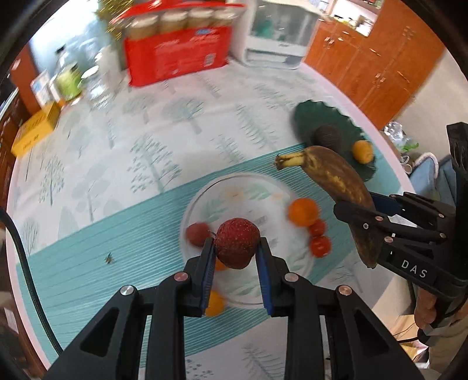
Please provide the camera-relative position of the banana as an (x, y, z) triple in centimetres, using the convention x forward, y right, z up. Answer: (13.4, 7.6, 2.7)
